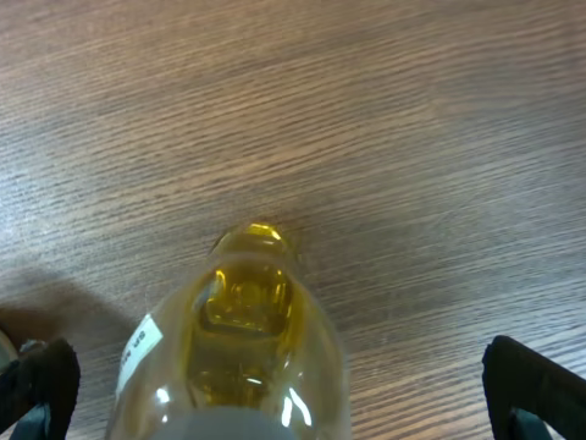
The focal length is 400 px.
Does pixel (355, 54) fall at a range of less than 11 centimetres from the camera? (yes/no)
No
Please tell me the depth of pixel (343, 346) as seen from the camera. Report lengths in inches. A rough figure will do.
It's roughly 8 inches from the lens.
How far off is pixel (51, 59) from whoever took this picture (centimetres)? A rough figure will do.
The camera is 18 centimetres from pixel (51, 59).
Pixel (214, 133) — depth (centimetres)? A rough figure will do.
Roughly 19 centimetres from the viewpoint.
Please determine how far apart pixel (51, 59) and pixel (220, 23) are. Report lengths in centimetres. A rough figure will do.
~8 centimetres
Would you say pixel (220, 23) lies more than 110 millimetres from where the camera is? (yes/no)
Yes
